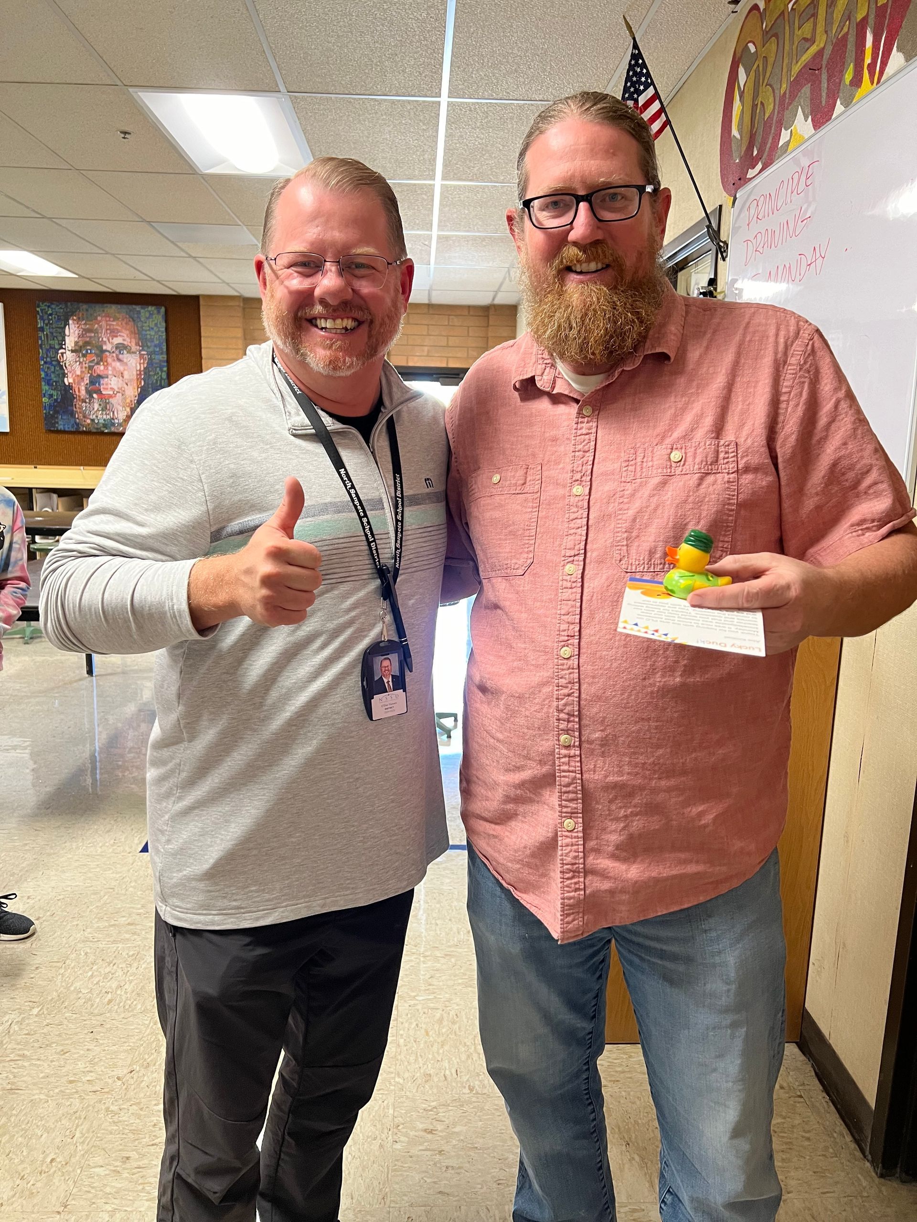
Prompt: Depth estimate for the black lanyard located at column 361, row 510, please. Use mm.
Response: About 1122mm.

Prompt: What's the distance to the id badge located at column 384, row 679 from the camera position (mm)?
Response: About 1118mm.

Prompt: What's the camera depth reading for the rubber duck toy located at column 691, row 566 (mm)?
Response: About 908mm.

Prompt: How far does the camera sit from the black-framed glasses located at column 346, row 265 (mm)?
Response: About 1130mm.

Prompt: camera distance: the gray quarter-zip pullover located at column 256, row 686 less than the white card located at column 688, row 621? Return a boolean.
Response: False

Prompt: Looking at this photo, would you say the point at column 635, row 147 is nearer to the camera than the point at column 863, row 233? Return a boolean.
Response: True

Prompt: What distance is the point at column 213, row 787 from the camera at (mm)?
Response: About 1104mm.

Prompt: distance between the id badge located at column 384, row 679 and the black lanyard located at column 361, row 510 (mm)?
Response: About 180mm.

